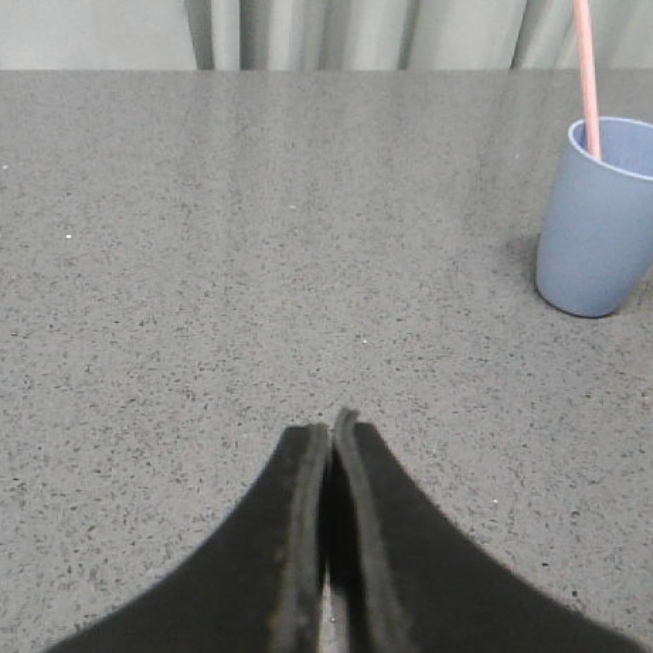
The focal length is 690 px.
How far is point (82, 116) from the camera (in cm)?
57.6
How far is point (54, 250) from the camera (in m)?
0.435
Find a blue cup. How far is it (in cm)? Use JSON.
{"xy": [618, 206], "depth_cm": 37.7}
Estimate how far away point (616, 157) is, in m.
0.428
